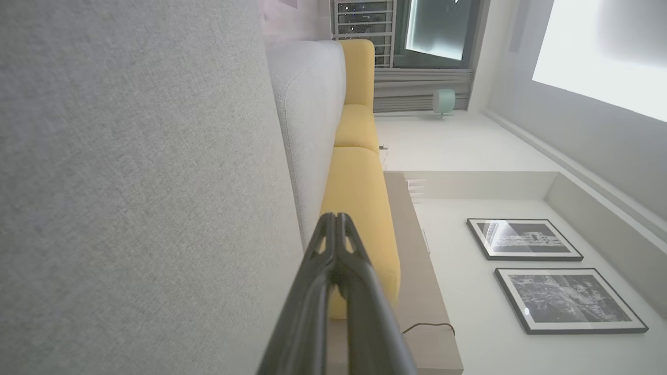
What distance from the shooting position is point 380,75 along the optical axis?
3.582 meters

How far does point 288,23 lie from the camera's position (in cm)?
182.8

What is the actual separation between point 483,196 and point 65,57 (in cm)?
250.7

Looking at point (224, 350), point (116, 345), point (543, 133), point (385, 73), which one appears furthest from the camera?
point (385, 73)

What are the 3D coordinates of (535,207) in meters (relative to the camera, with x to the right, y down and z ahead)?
(1.674, 0.078, 2.057)

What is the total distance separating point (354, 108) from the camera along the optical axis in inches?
105.28

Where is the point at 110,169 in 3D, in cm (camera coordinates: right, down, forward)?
(-11.6, -1.5, 12.8)

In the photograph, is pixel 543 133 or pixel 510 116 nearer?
pixel 543 133

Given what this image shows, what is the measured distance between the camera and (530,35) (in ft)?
8.821

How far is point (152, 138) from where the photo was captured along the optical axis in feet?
0.501

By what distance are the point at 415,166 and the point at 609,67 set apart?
164.3 centimetres

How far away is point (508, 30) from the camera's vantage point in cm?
307.8

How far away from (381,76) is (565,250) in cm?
299.2

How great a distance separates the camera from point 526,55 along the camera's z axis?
277.2 centimetres

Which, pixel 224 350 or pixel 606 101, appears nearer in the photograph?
pixel 224 350

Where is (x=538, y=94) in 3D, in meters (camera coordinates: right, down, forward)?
(2.159, -1.096, 2.595)

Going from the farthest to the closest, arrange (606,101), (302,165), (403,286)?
1. (606,101)
2. (403,286)
3. (302,165)

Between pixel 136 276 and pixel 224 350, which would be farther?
pixel 224 350

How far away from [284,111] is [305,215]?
31.4 cm

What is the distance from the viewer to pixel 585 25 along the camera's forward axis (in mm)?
2005

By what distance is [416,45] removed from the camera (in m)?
3.603

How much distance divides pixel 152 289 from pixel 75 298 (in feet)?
0.147

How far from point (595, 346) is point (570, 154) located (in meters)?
1.761
